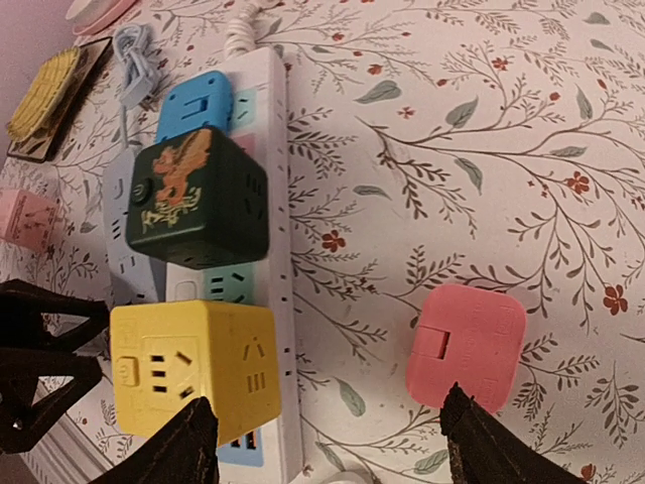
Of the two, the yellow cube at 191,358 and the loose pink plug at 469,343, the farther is the loose pink plug.
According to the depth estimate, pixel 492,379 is 14.8 centimetres from the camera.
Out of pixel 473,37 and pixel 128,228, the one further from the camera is pixel 473,37.
